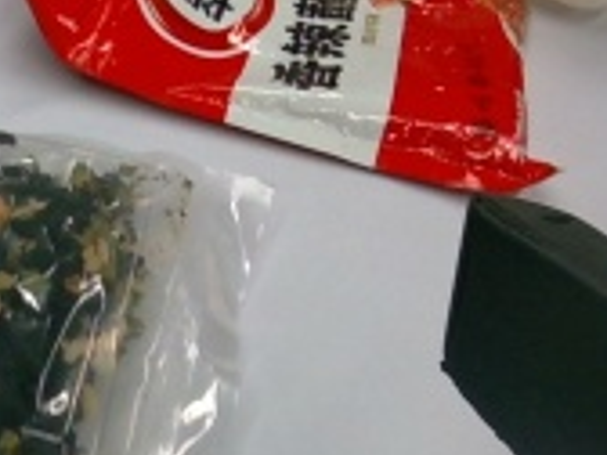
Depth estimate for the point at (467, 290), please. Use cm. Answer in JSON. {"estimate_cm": 10.8}
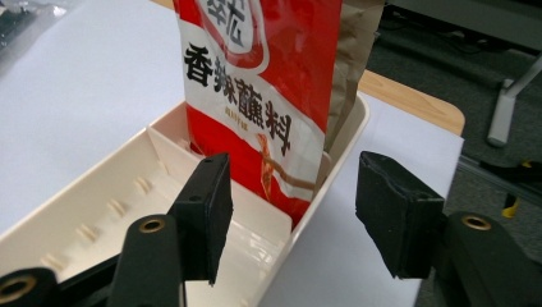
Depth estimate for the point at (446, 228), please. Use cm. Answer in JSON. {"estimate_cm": 6.7}
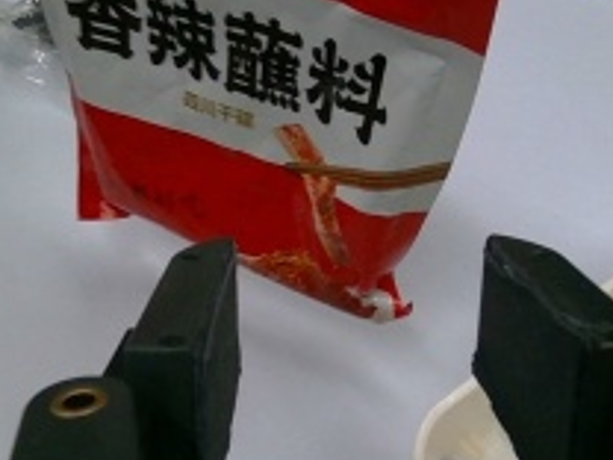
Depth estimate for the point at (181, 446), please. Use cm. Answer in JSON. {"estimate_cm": 7.2}
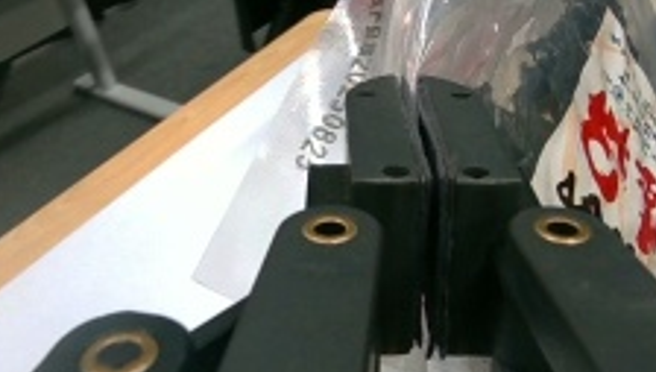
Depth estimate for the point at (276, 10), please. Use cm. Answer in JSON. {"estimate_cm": 164.4}
